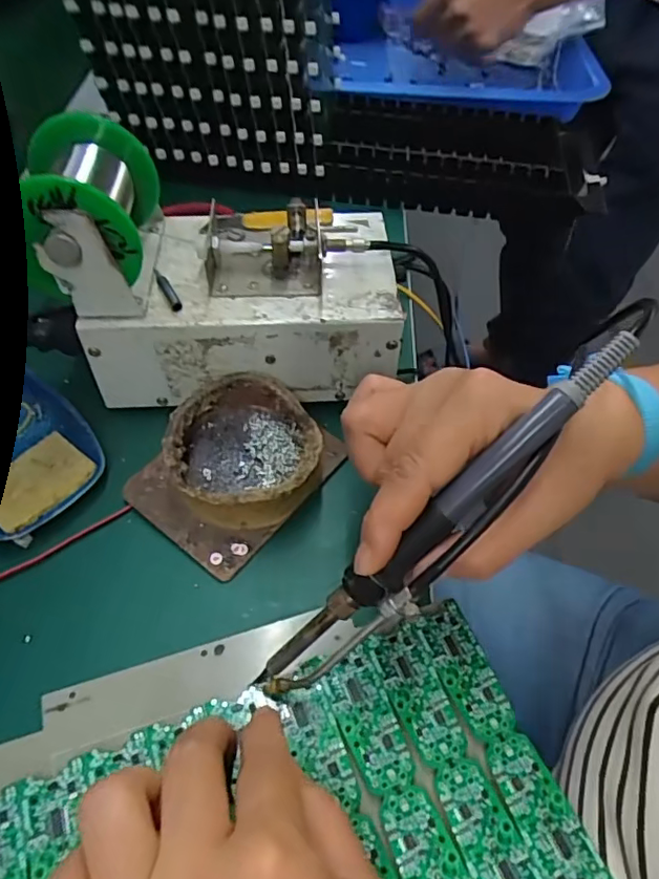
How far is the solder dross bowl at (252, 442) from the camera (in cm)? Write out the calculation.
Endpoints: (162, 451), (322, 451)
Physical size ≈ 9.0 cm
Apparent size = 322 − 162 = 160 px
Focal length ≈ 590 px
Depth = focal length × physical size ÷ apparent size = 590 × 9.0 ÷ 160 = 33.2 cm
